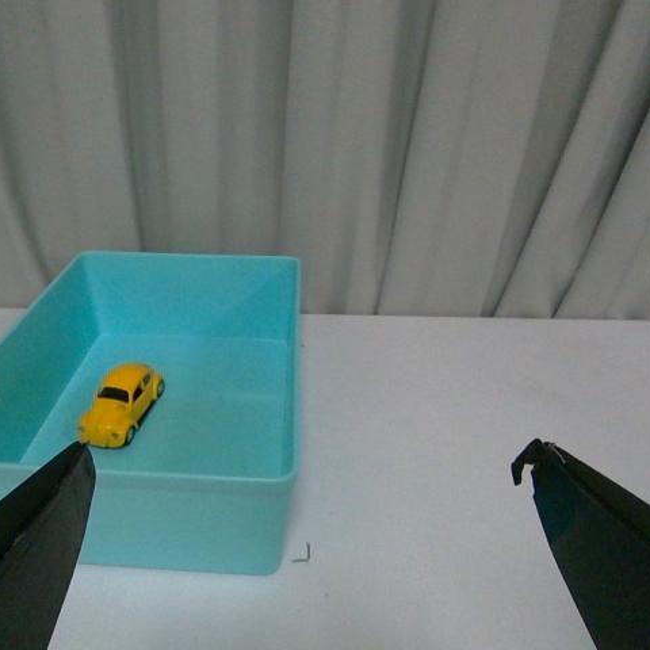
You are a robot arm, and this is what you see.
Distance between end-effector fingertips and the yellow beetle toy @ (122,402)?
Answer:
~0.357 metres
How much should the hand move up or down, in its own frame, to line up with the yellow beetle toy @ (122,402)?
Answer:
0.199 metres down
